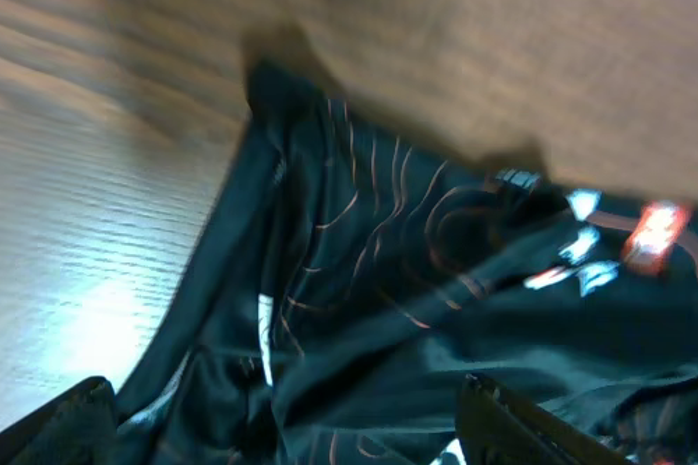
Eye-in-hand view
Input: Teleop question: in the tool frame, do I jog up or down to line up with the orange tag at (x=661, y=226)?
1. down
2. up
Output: 1
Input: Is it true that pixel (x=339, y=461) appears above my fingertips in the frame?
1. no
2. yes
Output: 1
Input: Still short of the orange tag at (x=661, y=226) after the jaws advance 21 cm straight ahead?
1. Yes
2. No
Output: 2
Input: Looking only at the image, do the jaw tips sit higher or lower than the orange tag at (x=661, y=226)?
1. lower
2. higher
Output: 1
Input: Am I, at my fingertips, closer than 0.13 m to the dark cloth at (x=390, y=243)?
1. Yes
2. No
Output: 1
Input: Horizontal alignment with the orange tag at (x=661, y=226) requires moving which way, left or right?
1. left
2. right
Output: 2
